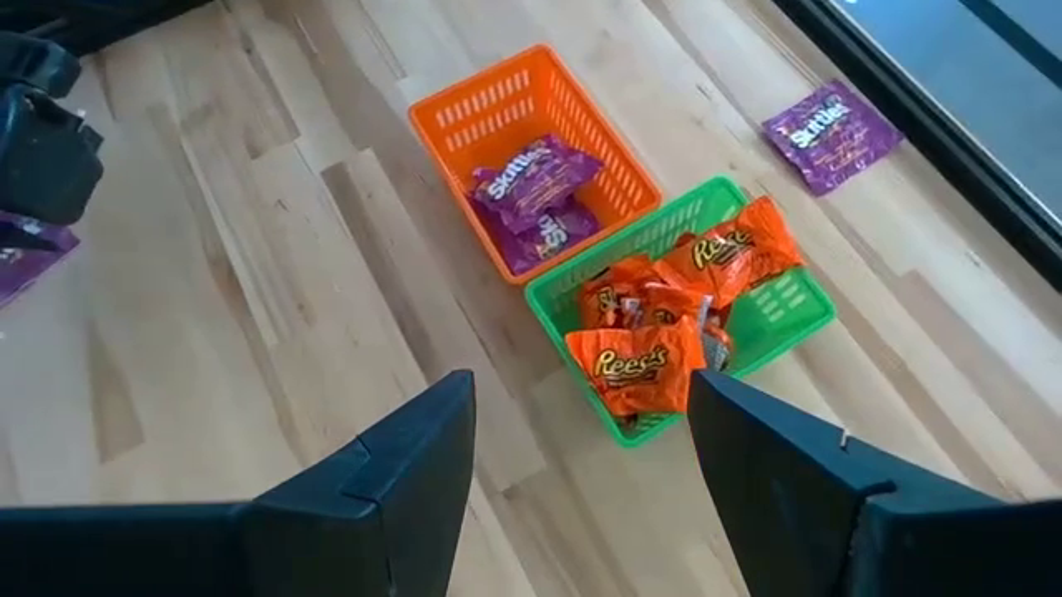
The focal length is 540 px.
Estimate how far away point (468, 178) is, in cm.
41.7
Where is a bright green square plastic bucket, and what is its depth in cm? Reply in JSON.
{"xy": [780, 314], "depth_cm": 35.4}
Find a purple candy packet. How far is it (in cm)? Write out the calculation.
Position in the image: (551, 168)
Endpoints: (489, 210), (573, 149)
Size in the image = √((573 - 489)² + (210 - 149)²) = 104 px
Actual size ≈ 7.5 cm
Distance = focal length · actual size / size in the image = 540 · 7.5 / 104 = 38.9 cm
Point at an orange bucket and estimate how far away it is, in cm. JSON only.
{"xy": [521, 100], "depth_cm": 41.1}
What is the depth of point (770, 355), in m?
0.31
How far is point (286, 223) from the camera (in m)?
0.41
